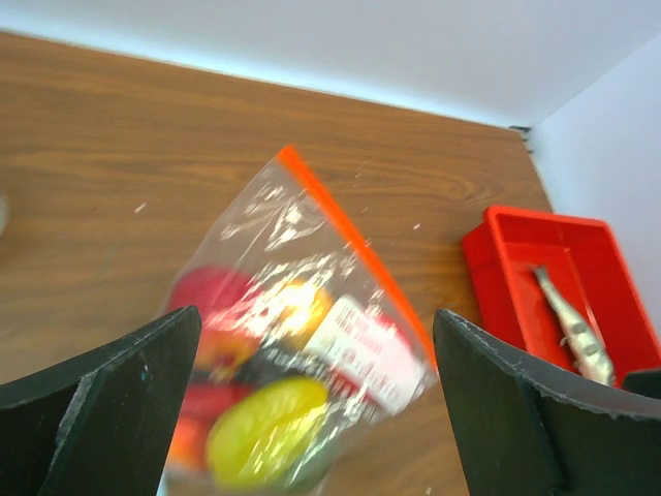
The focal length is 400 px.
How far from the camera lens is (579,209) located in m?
0.779

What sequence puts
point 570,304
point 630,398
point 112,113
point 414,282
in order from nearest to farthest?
point 630,398, point 112,113, point 414,282, point 570,304

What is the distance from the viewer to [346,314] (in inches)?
12.20

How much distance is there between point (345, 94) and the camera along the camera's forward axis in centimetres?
62.7

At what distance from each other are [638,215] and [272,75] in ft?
2.149

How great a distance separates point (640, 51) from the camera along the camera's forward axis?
0.687m

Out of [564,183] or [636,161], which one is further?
[564,183]

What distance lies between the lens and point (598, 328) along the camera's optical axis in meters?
0.663

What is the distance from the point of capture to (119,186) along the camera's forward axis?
41.2cm

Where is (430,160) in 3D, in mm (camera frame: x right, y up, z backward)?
(151, 147, -654)

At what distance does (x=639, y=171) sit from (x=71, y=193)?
84.2 cm

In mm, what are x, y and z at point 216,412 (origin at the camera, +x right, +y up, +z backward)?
(-85, -113, -280)

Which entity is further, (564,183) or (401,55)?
(564,183)

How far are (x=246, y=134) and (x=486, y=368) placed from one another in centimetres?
47.4

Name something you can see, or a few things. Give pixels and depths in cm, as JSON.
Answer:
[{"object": "silver fish", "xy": [573, 330], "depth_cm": 59.1}]

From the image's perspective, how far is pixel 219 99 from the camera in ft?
1.686

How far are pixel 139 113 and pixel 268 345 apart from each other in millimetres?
334

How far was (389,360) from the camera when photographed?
31.7 centimetres
